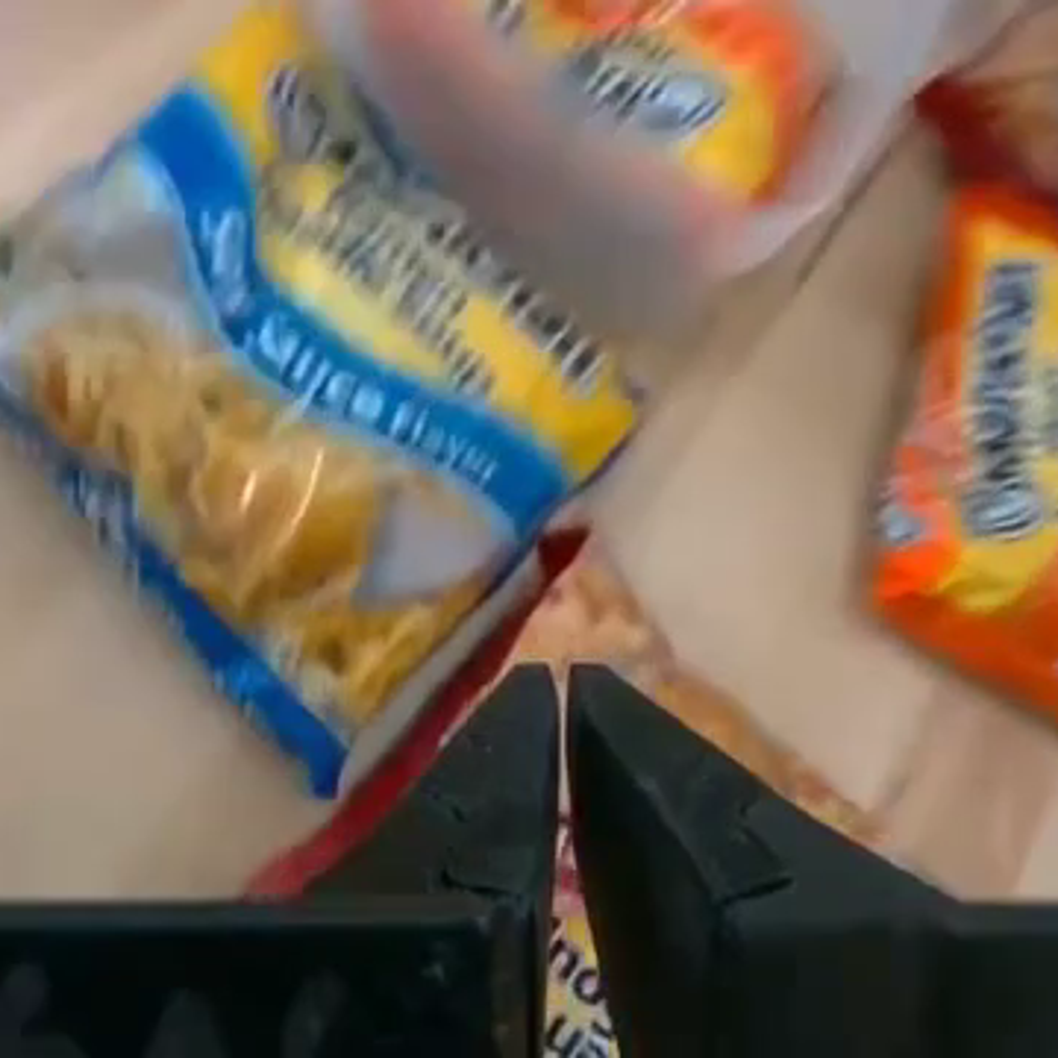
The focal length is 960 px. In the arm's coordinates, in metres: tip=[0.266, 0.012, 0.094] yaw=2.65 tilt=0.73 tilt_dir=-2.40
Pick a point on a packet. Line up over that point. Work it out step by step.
Packet: pixel (312, 407)
Going straight down, the gripper lands at: (389, 779)
Error right in the picture ≈ -0.024 m
Error up in the picture ≈ 0.066 m
Picture right, in the arm's axes = (cos(yaw), sin(yaw)) = (cos(2.65), sin(2.65)) = (-0.882, 0.472)
Picture up, in the arm's axes = (-sin(yaw), cos(yaw)) = (-0.472, -0.882)
Move = error right * picture right + error up * picture up = -0.024 * (-0.882, 0.472) + 0.066 * (-0.472, -0.882) = (-0.010, -0.070) m
Target = tip + move = (0.266, 0.012) + (-0.010, -0.070) = (0.256, -0.058) m
Distance to move = sqrt((-0.010)^2 + (-0.070)^2) = 0.071 m
Lined up before the move (within 0.02 m)? 0.071 >= 0.02, so no
